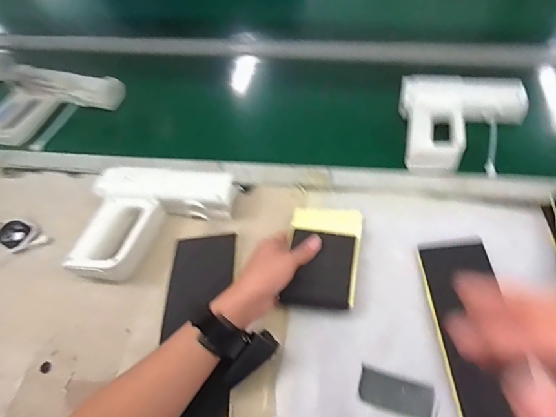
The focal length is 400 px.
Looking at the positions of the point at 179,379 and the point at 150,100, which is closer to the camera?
the point at 179,379

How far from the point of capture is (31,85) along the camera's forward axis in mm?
860

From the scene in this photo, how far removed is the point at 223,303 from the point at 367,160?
666mm

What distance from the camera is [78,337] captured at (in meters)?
0.577

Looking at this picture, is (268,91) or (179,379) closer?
(179,379)

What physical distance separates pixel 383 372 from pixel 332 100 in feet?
2.202

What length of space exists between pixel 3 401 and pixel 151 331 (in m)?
0.183

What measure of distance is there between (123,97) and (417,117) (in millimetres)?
576

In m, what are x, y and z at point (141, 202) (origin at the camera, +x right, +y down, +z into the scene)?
(-0.202, -0.010, 0.647)

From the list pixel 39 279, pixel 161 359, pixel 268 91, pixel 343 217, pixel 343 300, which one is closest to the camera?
pixel 161 359

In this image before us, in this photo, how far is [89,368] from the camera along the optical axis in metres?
0.557

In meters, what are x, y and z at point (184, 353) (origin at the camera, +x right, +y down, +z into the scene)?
(-0.097, 0.155, 0.452)

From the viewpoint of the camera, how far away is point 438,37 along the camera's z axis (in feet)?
3.726

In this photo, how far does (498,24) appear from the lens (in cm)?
102.6

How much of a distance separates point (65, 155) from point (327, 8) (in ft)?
2.810

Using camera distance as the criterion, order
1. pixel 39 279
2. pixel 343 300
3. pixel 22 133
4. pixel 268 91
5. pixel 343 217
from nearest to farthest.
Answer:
pixel 343 300, pixel 343 217, pixel 39 279, pixel 22 133, pixel 268 91

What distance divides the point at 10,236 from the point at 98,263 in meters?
0.197

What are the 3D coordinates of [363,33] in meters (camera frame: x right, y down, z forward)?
(0.272, -0.549, 1.220)

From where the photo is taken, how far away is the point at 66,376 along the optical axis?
559mm

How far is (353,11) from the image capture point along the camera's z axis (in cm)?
118.4

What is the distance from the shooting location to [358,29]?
1217 millimetres

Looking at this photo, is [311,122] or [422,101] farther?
[311,122]

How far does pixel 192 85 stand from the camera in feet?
2.859
